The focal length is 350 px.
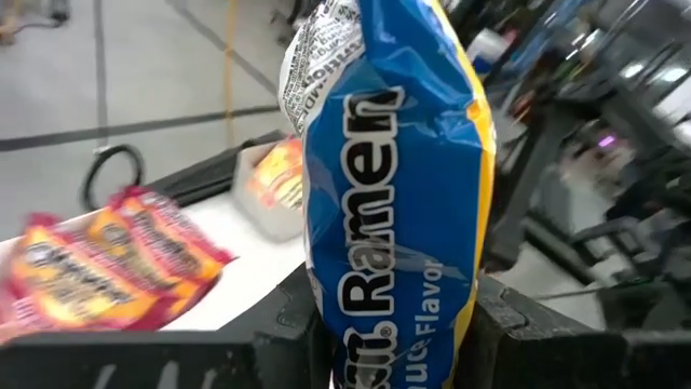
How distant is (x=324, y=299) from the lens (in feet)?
0.218

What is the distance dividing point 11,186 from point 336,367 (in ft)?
5.858

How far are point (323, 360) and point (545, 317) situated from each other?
4.2 centimetres

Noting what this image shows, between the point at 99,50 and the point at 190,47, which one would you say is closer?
the point at 99,50

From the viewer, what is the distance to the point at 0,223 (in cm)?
120.7

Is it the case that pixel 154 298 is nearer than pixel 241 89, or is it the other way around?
pixel 154 298

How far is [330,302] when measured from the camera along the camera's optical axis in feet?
0.216

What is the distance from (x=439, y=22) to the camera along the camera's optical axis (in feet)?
0.199

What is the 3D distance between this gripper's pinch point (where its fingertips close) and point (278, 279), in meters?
0.405

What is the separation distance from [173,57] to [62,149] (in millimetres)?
1263

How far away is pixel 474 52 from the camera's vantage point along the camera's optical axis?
3.390ft

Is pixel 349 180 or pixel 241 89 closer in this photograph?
pixel 349 180

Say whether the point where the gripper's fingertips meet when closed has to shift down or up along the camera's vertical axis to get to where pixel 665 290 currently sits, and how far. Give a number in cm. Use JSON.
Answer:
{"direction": "down", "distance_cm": 5.1}

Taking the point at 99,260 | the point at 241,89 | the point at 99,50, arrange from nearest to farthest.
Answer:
the point at 99,260 → the point at 99,50 → the point at 241,89

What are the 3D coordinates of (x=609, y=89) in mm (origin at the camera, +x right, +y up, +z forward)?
(389, 162, 515)

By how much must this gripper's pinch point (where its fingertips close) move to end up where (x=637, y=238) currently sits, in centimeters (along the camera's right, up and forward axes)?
(22.5, -1.4, 17.1)

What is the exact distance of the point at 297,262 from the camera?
0.528m

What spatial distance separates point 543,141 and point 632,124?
5.27 inches

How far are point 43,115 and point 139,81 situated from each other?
62.6 centimetres

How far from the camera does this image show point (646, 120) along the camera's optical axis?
426 millimetres

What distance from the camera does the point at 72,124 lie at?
167.4 centimetres

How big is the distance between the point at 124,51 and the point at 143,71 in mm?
227

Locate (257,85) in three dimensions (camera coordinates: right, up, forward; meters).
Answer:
(-0.734, 0.905, 2.821)

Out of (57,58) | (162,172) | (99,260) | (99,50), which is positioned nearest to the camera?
(99,260)

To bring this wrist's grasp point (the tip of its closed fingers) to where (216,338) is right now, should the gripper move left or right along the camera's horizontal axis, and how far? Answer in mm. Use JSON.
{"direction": "left", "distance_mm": 23}

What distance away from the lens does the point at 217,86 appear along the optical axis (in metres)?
2.526

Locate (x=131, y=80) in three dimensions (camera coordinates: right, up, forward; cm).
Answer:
(-132.2, 71.4, 210.9)
